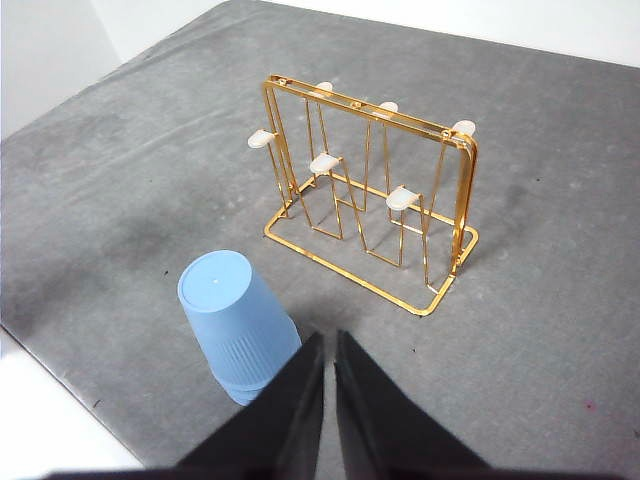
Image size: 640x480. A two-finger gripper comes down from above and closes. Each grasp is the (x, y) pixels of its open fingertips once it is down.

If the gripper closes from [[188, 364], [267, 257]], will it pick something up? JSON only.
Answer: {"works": true}

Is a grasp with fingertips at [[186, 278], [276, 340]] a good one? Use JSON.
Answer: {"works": true}

